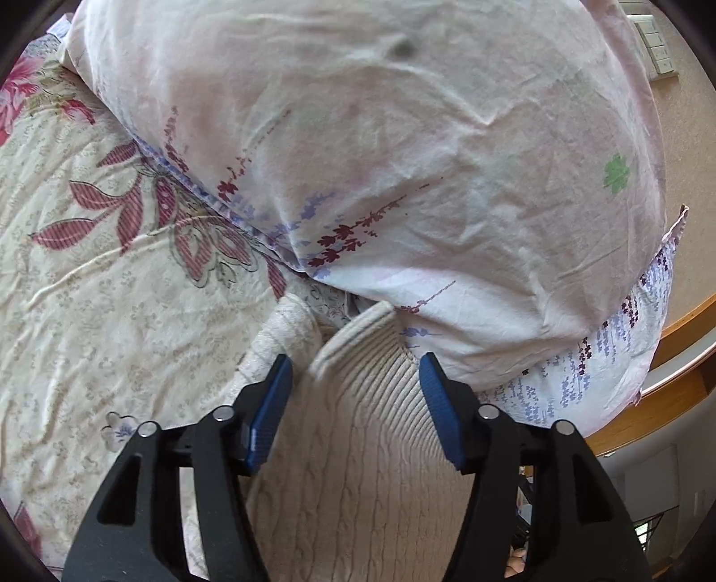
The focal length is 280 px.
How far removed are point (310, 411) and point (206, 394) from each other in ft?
0.168

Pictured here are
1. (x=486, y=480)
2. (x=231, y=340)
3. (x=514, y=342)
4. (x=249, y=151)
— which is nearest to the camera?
(x=486, y=480)

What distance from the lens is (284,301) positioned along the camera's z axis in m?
0.141

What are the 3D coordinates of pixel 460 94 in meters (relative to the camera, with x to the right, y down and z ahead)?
(0.037, -0.069, 0.073)

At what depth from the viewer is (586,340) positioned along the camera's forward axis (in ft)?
0.779

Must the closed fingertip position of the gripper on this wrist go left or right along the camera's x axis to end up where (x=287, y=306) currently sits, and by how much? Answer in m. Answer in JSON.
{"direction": "left", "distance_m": 0.035}

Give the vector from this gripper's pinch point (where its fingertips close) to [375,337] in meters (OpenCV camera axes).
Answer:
(0.011, -0.008, 0.028)

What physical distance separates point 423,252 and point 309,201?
0.060 m

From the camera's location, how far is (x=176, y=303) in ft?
0.356

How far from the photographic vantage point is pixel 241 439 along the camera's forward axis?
0.066 metres

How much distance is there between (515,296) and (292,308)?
12.3 centimetres

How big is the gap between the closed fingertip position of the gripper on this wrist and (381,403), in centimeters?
4.8

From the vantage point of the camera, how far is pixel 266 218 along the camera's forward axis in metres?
0.132

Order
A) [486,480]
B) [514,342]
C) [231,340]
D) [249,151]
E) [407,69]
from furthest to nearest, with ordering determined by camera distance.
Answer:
1. [514,342]
2. [231,340]
3. [249,151]
4. [407,69]
5. [486,480]

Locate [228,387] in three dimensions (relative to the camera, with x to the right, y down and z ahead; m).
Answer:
(-0.061, 0.045, 0.115)

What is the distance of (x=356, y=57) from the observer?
0.218 feet

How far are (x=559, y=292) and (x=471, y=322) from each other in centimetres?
6.4

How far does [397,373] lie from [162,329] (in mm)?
141

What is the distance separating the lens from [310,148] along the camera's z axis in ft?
0.306

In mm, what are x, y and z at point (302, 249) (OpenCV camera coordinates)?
(-28, -22, 141)

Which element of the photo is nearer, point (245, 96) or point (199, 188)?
point (245, 96)

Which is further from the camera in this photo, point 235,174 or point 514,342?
point 514,342

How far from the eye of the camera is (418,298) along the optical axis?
0.147 metres

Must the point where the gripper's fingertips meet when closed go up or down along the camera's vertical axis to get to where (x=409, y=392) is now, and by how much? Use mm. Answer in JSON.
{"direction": "down", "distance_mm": 35}

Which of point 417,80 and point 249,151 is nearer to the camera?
point 417,80

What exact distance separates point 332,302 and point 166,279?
0.378 feet

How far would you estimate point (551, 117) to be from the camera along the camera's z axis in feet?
0.240
